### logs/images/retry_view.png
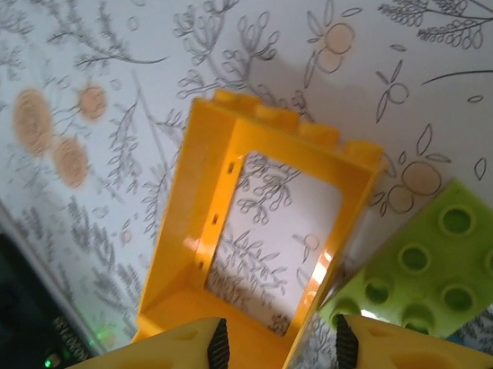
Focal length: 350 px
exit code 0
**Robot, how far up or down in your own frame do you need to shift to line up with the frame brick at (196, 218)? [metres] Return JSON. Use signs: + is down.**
{"down_m": -0.001}

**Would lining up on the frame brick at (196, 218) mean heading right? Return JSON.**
{"estimate": false}

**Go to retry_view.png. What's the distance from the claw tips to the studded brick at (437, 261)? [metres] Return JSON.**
{"estimate_m": 0.049}

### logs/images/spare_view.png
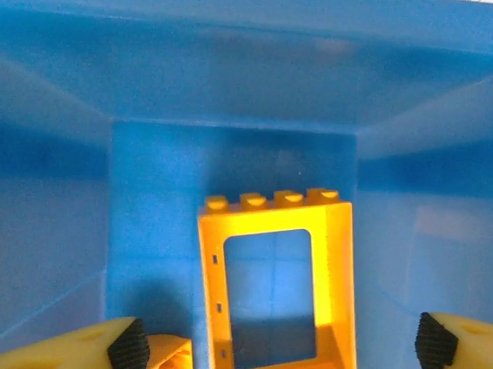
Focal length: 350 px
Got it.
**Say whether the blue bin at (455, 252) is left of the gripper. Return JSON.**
{"estimate": false}

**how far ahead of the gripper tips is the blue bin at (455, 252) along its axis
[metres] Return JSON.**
{"estimate_m": 0.028}

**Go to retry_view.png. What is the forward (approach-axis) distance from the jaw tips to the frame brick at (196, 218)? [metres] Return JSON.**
{"estimate_m": 0.062}

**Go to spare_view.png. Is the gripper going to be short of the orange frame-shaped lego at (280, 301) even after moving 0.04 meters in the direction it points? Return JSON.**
{"estimate": true}

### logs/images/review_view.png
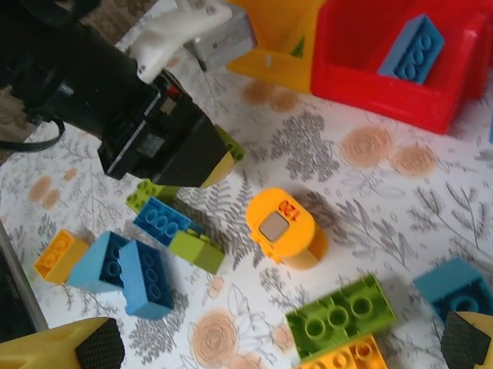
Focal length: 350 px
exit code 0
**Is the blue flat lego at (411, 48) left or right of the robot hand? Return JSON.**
{"estimate": "right"}

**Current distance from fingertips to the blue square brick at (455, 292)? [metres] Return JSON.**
{"estimate_m": 0.141}

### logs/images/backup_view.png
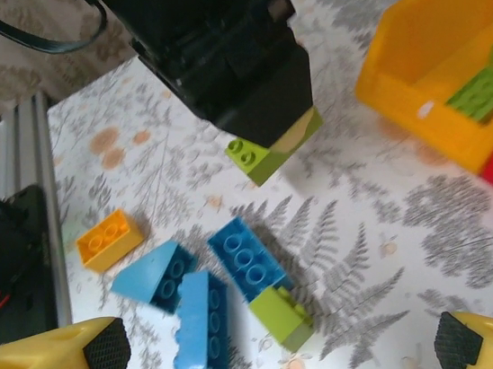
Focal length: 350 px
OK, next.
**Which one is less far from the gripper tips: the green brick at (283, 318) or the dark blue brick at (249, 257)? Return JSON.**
{"estimate": "green brick"}

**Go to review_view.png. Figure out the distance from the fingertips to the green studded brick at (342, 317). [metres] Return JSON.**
{"estimate_m": 0.137}

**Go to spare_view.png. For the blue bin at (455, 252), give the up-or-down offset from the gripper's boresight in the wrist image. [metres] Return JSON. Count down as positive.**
{"down_m": -0.006}

